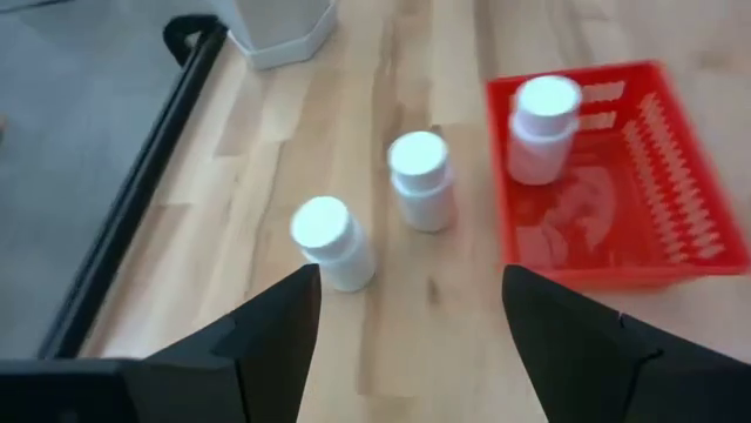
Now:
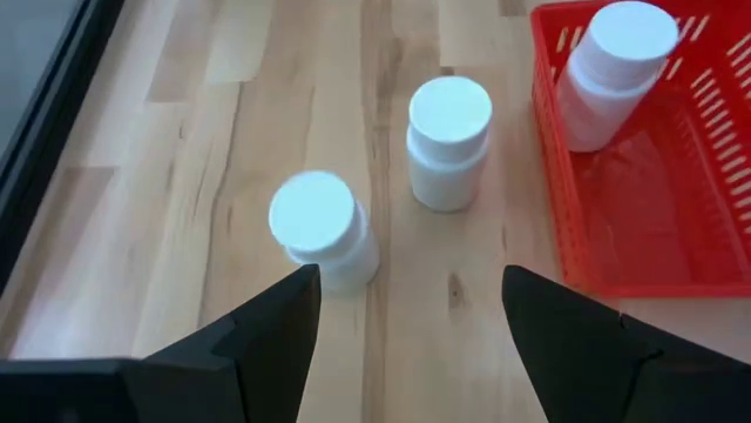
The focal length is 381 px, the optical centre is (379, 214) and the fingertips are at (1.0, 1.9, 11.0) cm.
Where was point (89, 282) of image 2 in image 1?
[165, 290]
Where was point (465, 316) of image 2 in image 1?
[441, 311]
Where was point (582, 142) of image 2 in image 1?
[533, 177]
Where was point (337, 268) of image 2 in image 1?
[337, 266]
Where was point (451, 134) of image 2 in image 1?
[418, 169]
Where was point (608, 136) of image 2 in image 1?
[552, 171]
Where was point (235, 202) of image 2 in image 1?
[273, 229]
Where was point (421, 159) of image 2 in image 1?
[401, 189]
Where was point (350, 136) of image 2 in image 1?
[359, 177]
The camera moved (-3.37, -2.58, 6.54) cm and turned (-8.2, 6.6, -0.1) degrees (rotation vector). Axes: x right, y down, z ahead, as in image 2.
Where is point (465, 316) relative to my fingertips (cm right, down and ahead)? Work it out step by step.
In image 1: (441, 311)
Lens distortion: small
Corrected for the turn = (441, 311) rotated by (8.2, -6.6, 0.1) degrees = (395, 254)
Disparity in x = 395 − 465 = -70 px
Pixels from centre = 395 − 379 = 16 px
Depth = (focal length × move right − pixels from centre × move ahead) / disparity = (381 × (-3.37) − 16 × 6.54) / (-70) = (-1283.97 − 104.64) / (-70) = -1388.61 / (-70) = 19.8 cm
Right of the camera = (x − centre x) × depth / focal length = (465 − 379) × 19.8 / 381 = 4.5 cm
Down from the camera = (y − centre y) × depth / focal length = (316 − 214) × 19.8 / 381 = 5.3 cm
Offset = (right, down, depth) − fingertips = (4.5, 5.3, 19.8) − (1.0, 1.9, 11.0) = (3.5, 3.4, 8.8) cm
Between the fingers? no
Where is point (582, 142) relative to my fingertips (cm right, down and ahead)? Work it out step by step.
In image 1: (533, 177)
Lens distortion: small
Corrected for the turn = (533, 177) rotated by (8.2, -6.6, 0.1) degrees = (487, 124)
Disparity in x = 487 − 582 = -95 px
Pixels from centre = 487 − 379 = 108 px
Depth = (focal length × move right − pixels from centre × move ahead) / disparity = (381 × (-3.37) − 108 × 6.54) / (-95) = (-1283.97 − 706.32) / (-95) = -1990.29 / (-95) = 21.0 cm
Right of the camera ≈ 11.4 cm
Down from the camera ≈ -4.0 cm
Offset = (right, down, depth) − fingertips = (11.4, -4.0, 21.0) − (1.0, 1.9, 11.0) = (10.4, -5.9, 10.0) cm
Between the fingers? no
